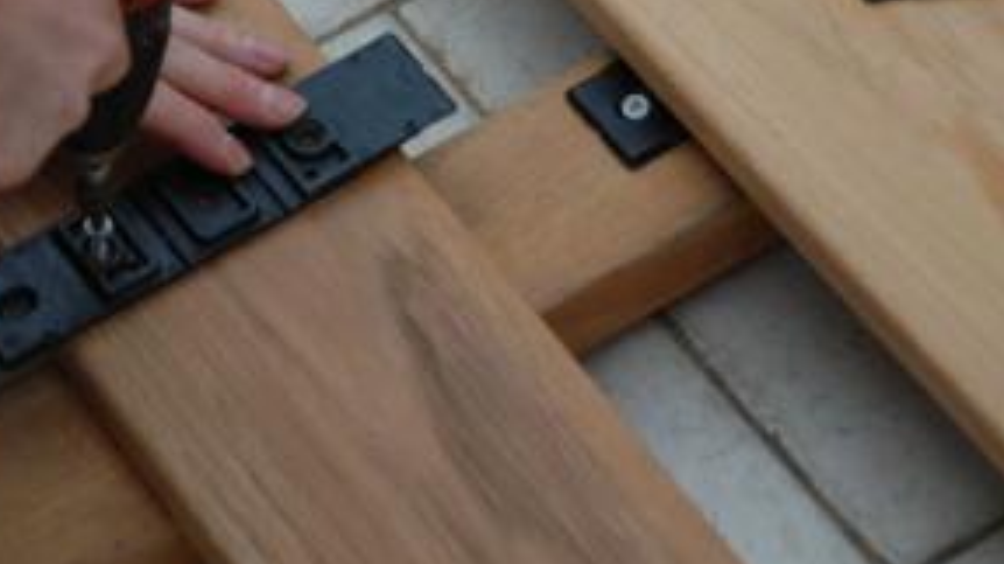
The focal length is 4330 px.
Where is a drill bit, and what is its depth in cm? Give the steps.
Position in the image: (96, 208)
Edges: (92, 155), (103, 267)
Span in pixels = sqrt((103 - 92)**2 + (267 - 155)**2) = 113 px
Actual span ~ 3.9 cm
Distance from the camera = focal length * actual span / span in pixels = 4330 * 3.9 / 113 = 149.4 cm
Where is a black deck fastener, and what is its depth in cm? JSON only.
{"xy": [201, 208], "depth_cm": 152.8}
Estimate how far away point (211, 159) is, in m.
1.529
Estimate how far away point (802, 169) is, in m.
1.520
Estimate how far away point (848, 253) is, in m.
1.503
